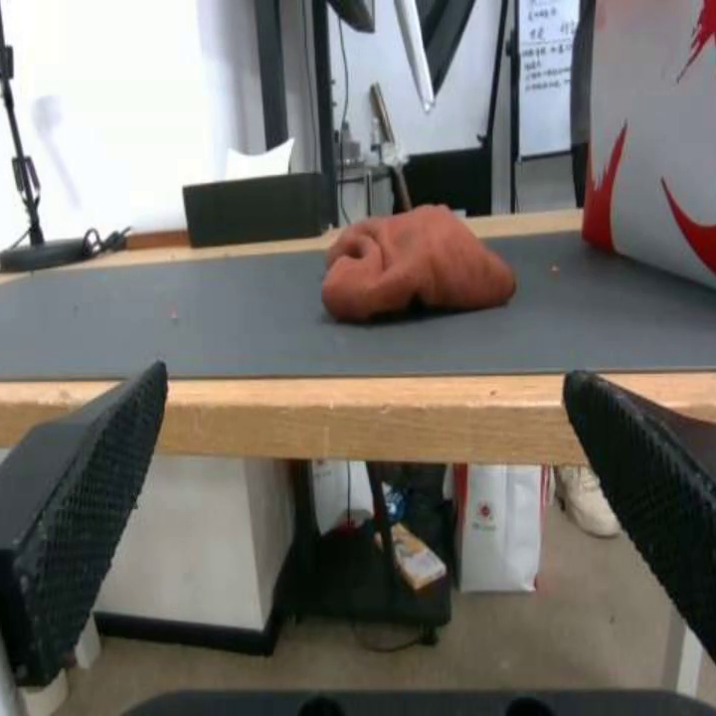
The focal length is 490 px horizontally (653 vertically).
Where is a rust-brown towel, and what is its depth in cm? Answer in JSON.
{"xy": [416, 257], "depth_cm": 31.1}
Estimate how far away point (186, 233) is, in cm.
92.0
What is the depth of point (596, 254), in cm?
44.0
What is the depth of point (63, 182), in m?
0.994
